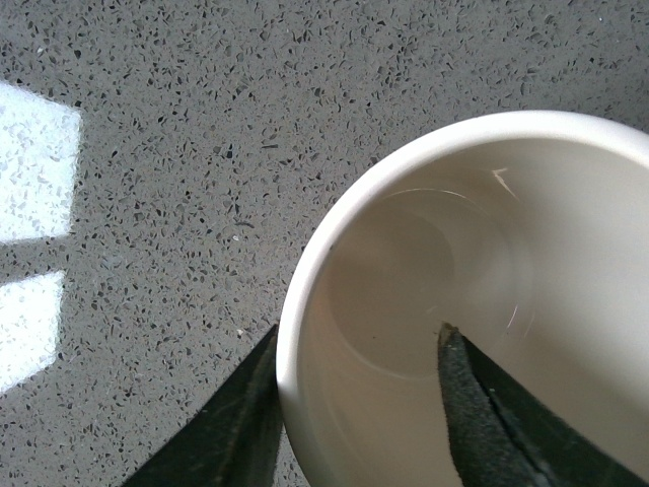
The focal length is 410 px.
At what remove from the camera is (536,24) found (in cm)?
14.9

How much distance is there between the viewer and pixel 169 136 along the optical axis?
0.502 ft

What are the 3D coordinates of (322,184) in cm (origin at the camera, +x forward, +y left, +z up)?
(15.4, 0.0, 2.5)

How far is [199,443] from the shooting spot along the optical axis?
0.063 metres

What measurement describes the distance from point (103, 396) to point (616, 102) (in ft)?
0.754

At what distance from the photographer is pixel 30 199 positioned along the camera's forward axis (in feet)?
0.511

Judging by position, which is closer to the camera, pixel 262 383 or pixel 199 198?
pixel 262 383

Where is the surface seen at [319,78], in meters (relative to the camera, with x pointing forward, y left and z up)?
(0.151, 0.001, 0.064)

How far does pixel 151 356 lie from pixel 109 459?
0.048 metres

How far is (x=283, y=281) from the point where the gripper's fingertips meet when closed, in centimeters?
6.2

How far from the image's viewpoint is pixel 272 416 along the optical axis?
83mm

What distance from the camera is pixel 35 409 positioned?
0.535ft

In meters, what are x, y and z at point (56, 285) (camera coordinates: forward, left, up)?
(0.159, 0.106, -0.014)

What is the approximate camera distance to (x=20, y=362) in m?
0.162

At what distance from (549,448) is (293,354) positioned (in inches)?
1.78

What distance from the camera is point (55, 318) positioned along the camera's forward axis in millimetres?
160

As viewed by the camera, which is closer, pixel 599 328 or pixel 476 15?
pixel 599 328

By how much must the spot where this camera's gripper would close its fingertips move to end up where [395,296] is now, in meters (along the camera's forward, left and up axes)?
(0.055, -0.019, 0.003)

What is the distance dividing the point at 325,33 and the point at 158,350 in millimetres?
138

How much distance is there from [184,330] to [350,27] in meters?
0.132

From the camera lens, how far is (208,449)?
62 mm

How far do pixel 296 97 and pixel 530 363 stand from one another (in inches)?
5.09

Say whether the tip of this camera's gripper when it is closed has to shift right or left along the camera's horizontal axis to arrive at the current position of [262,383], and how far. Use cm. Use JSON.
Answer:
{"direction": "left", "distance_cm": 2.1}

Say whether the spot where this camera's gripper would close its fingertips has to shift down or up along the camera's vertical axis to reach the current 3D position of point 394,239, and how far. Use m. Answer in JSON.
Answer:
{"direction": "up", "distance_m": 0.025}

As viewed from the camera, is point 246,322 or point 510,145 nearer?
point 510,145

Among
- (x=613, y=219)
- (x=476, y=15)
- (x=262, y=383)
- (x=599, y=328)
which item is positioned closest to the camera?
(x=262, y=383)

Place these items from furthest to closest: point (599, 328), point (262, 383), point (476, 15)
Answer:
point (476, 15) → point (599, 328) → point (262, 383)
